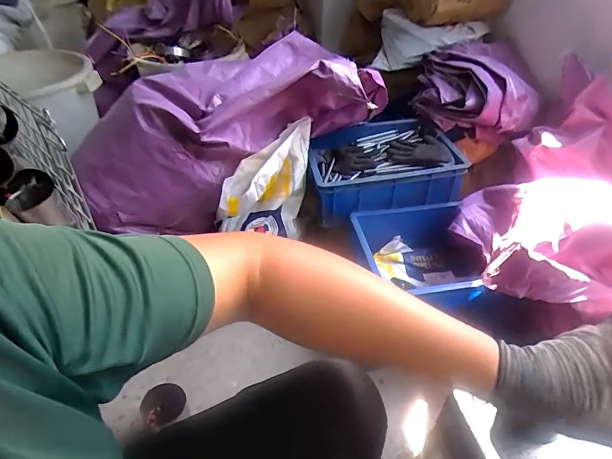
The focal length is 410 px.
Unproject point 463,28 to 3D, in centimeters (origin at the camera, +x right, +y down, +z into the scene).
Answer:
(52.5, -67.0, 137.4)

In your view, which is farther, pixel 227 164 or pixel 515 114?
pixel 515 114

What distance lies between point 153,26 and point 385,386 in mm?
1551

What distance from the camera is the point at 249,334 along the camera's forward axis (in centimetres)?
111.0

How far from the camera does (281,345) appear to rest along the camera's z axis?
43.84 inches

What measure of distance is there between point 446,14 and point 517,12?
23.0 cm

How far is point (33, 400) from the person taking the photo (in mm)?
225

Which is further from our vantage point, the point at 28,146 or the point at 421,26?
the point at 421,26

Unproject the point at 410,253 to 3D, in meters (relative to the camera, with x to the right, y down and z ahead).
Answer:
(0.287, 0.067, 1.129)

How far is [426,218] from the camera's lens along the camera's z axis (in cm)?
111.7

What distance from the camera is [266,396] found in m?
0.513

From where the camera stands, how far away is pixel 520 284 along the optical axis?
0.747 metres

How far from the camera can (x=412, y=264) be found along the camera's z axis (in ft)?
3.661

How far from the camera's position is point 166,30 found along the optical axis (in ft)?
5.285

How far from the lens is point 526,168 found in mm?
1119

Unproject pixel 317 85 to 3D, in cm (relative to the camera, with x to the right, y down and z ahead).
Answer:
(2.7, -32.3, 92.6)

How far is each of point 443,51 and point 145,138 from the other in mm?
947

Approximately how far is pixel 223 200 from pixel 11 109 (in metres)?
0.468

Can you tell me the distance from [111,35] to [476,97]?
1.334 metres

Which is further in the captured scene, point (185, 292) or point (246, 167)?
point (246, 167)

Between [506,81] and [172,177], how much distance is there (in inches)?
34.96

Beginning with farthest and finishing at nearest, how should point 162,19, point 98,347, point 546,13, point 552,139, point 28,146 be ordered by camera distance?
point 162,19 → point 546,13 → point 552,139 → point 28,146 → point 98,347

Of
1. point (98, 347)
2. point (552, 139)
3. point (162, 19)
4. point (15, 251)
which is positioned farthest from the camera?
point (162, 19)
